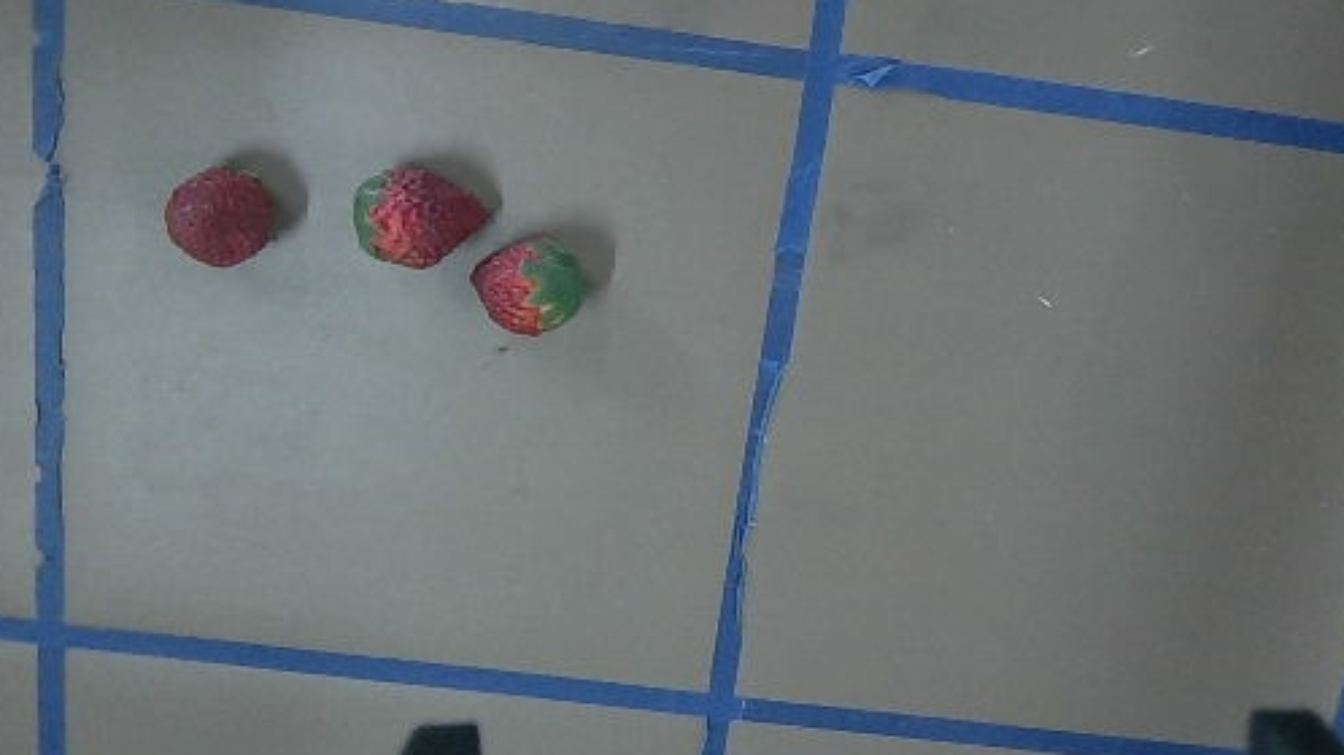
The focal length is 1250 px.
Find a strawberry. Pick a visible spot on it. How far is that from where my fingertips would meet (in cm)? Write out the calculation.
Where the fingertips would meet: at (857, 746), depth ≈ 16.0 cm
Strawberry: at (414, 211), depth ≈ 38.5 cm
Ahead = object depth − fingertip depth = 38.5 − 16.0 = 22.5 cm
Right of the fingertips ≈ -11.9 cm
Down from the fingertips ≈ -8.4 cm
Total distance = √(ahead² + right² + down²) = √(22.5² + (-11.9)² + (-8.4)²) = 26.8 cm
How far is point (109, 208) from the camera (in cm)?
40.8
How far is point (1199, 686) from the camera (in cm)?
46.9
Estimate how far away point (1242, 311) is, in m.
0.428
